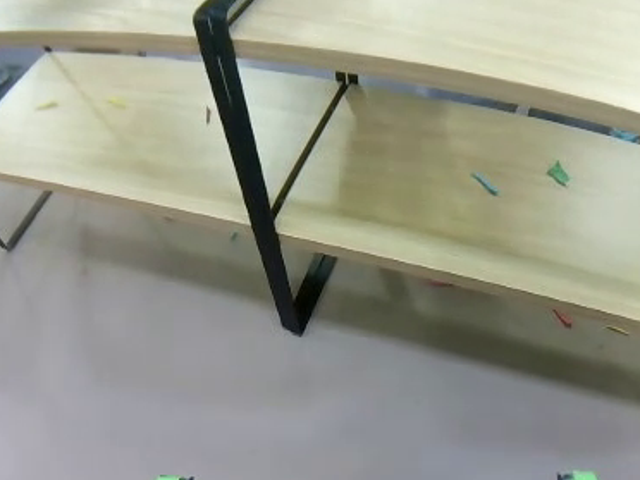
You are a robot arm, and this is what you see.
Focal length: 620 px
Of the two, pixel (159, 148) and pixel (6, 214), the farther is pixel (6, 214).
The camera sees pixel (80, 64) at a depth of 69.5 centimeters.
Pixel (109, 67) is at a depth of 68.0 centimeters.
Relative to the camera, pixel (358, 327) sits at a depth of 61.8 centimeters.
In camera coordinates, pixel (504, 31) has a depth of 33.7 centimeters.
